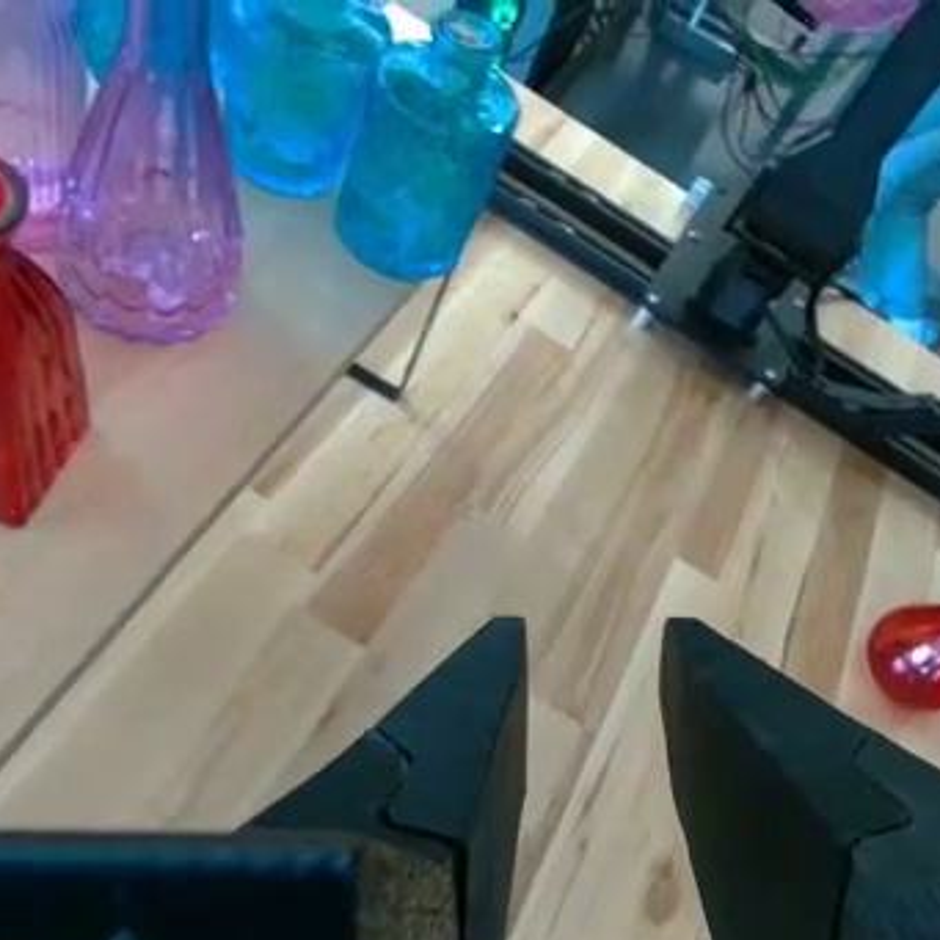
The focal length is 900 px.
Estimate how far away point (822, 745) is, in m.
0.073
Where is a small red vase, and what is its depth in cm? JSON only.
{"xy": [933, 643], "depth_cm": 55.2}
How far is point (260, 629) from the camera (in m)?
0.454
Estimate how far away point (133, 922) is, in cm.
3.6
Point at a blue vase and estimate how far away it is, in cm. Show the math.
Position in the image: (442, 114)
Endpoints: (364, 123), (498, 166)
Span in pixels = sqrt((498 - 364)^2 + (166 - 123)^2) = 141 px
Real span ≈ 5.9 cm
Distance = focal length * real span / span in pixels = 900 * 5.9 / 141 = 37.7 cm
